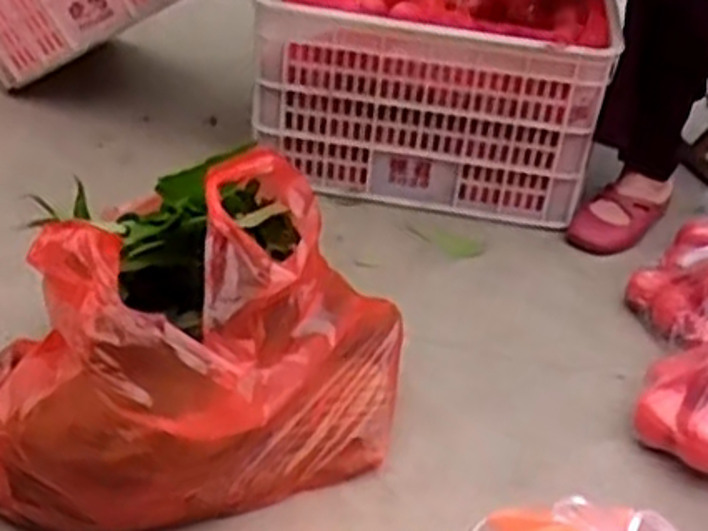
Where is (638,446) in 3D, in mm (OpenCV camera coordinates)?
(319, 203, 1102)

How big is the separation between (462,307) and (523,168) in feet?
0.805

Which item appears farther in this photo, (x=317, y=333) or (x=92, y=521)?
(x=317, y=333)

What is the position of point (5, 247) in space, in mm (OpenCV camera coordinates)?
(-455, -24, 1329)

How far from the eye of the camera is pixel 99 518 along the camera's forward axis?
90.6 cm

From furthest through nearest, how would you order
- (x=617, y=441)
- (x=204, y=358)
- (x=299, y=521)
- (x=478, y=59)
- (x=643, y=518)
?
(x=478, y=59) → (x=617, y=441) → (x=299, y=521) → (x=643, y=518) → (x=204, y=358)

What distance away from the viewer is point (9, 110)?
1640mm

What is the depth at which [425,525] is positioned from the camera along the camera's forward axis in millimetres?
1020

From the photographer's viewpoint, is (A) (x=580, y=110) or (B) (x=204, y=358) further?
(A) (x=580, y=110)

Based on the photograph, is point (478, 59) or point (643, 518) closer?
point (643, 518)

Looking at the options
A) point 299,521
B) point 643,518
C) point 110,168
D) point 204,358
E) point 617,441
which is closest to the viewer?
point 204,358

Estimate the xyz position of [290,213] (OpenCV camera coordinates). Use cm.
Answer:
(-6.7, -5.5, 106.5)

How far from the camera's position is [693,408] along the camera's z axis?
3.505ft

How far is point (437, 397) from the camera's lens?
1151mm

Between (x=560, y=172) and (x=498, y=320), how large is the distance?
25.4 cm

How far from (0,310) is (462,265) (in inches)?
23.36

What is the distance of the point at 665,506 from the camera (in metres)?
1.067

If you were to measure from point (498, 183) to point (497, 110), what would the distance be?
0.382 feet

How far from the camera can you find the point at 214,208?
96.0cm

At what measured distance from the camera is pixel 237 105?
5.389 ft

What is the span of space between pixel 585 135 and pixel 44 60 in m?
0.872

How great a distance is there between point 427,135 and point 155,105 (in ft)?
1.789

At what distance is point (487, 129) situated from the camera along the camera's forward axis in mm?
1390
